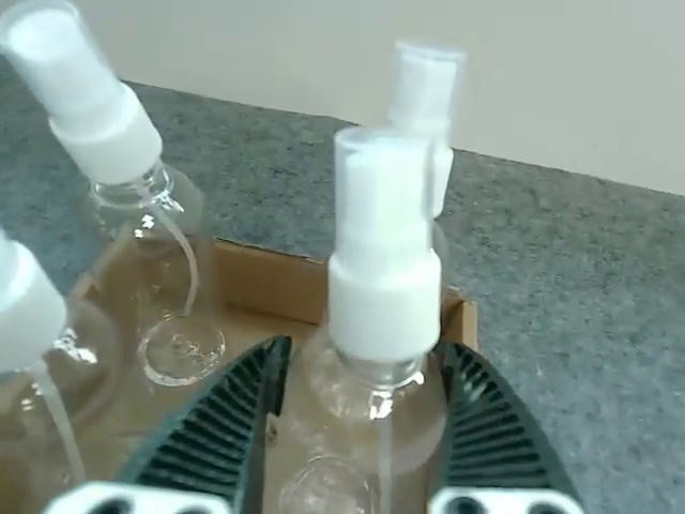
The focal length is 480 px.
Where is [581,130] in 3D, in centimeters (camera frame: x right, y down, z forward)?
(14.9, -8.4, 31.8)

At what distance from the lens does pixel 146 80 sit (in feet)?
1.17

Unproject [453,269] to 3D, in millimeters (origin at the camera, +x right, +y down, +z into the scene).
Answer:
(54, 6, 266)

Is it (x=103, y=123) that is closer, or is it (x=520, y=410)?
(x=520, y=410)

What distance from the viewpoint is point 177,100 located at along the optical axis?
34.8cm

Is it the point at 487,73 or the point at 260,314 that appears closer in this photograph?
the point at 260,314

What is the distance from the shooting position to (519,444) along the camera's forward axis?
83 millimetres

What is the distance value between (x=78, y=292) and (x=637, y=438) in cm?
23.8

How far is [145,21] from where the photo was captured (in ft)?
1.06

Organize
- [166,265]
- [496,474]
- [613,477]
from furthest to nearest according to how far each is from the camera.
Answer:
[613,477]
[166,265]
[496,474]

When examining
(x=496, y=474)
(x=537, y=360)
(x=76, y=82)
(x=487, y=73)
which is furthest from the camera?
(x=487, y=73)

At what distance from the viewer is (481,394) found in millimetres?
96

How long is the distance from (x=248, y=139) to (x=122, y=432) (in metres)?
0.20

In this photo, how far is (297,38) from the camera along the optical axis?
12.25 inches

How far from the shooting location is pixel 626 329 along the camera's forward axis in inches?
9.89

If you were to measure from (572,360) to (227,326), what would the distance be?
0.17 m

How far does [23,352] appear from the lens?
3.74 inches

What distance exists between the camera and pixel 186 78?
1.141 ft

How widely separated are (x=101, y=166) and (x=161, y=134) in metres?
0.21

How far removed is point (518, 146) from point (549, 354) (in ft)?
0.52

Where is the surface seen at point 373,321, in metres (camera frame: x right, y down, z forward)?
(0.003, 0.012, 0.091)

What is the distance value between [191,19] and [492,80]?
199 mm
